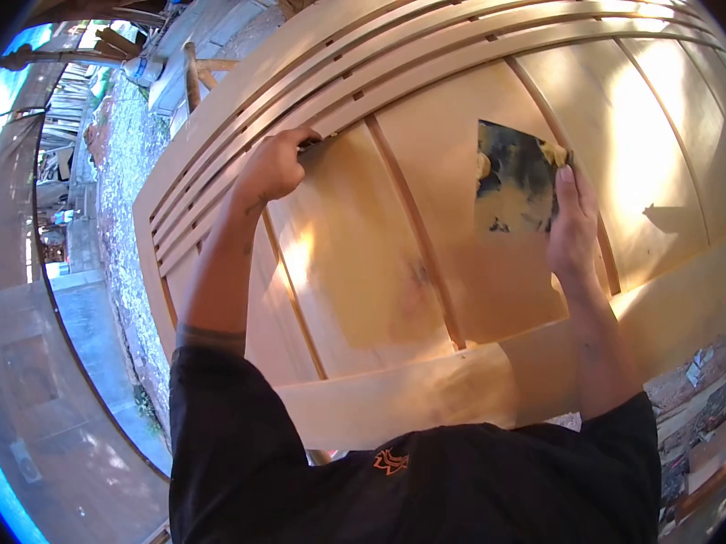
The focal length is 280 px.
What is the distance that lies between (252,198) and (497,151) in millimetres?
239

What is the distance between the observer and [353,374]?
39.4cm

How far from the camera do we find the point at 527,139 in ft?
0.69

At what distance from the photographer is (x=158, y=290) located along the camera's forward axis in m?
0.62

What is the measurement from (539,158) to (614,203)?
0.445 ft

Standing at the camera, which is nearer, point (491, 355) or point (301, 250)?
point (491, 355)

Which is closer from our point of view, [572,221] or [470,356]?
[572,221]

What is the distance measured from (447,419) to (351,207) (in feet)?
1.05

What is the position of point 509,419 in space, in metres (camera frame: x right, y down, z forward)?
(0.195, 0.195, 0.296)

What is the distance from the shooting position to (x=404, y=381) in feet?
1.17

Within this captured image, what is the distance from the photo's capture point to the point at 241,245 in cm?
25.7

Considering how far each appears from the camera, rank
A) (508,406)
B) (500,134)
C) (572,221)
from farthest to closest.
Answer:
(508,406)
(500,134)
(572,221)

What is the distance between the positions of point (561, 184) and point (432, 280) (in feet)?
0.63

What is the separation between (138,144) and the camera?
285.4 centimetres

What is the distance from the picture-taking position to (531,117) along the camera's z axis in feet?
0.85

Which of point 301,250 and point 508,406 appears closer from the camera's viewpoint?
point 508,406

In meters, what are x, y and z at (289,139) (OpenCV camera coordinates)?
(-0.083, -0.150, 0.283)

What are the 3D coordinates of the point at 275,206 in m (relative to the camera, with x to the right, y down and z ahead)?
(-0.140, -0.106, 0.425)

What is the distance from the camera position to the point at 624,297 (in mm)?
222

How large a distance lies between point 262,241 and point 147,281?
52.6 centimetres

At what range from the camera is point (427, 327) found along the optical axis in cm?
34.3

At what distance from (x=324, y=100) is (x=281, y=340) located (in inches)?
15.53

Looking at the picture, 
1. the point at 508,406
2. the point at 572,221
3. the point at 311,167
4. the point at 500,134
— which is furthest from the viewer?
the point at 311,167
